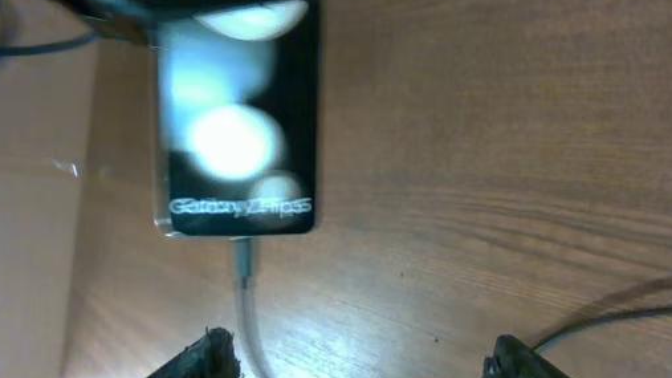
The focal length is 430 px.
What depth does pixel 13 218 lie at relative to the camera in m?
0.75

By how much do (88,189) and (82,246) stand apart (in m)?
0.10

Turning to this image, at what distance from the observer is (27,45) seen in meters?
0.74

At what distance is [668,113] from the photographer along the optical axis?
8.30 inches

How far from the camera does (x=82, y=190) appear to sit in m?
0.81

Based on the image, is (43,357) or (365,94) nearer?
(365,94)

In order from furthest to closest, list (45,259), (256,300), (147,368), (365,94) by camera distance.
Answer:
(45,259) > (147,368) > (256,300) > (365,94)

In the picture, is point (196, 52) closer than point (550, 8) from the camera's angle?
Yes

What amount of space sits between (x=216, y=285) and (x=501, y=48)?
1.233 feet

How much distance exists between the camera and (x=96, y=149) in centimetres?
78.5

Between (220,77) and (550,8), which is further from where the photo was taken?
(550,8)

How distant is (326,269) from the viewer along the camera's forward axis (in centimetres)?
37.1

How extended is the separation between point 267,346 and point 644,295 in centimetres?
32.1

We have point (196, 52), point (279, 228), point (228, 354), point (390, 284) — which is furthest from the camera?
point (390, 284)

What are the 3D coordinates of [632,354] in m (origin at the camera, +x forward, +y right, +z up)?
(0.212, 0.156, -0.087)

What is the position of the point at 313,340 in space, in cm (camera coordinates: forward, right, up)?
(37.4, -1.9, -13.2)

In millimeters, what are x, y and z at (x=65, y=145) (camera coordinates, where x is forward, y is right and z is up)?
(790, -475, 77)

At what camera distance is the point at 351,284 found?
35.0 centimetres

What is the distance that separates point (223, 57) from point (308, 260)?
0.23 m

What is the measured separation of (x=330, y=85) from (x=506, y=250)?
0.696 feet

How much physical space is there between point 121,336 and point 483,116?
611 millimetres

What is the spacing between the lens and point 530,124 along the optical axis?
0.26 metres

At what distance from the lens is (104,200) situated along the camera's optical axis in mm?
739
